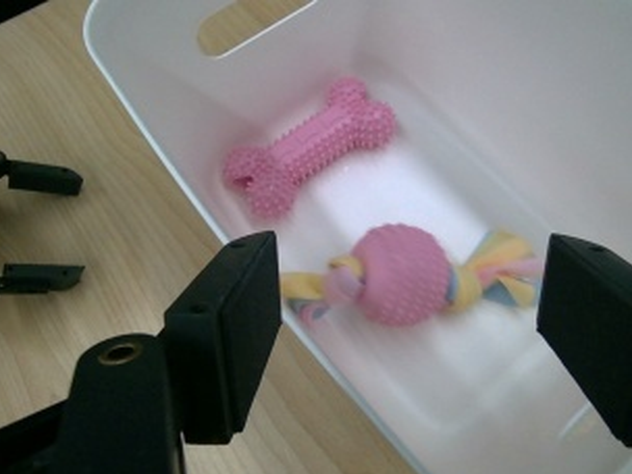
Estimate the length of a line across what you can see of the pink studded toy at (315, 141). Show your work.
Real span ≈ 10.3 cm
Edges: (246, 191), (371, 102)
Span in the image = sqrt((371 - 246)^2 + (191 - 102)^2) = 153 px
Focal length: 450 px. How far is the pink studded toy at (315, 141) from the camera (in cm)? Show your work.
Distance = focal length * real span / span in the image = 450 * 10.3 / 153 = 30.3 cm
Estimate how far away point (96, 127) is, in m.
0.344
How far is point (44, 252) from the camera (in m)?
0.307
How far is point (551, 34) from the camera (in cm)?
21.6
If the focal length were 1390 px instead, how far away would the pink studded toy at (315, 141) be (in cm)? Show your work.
Distance = focal length * real span / span in the image = 1390 * 10.3 / 153 = 93.6 cm
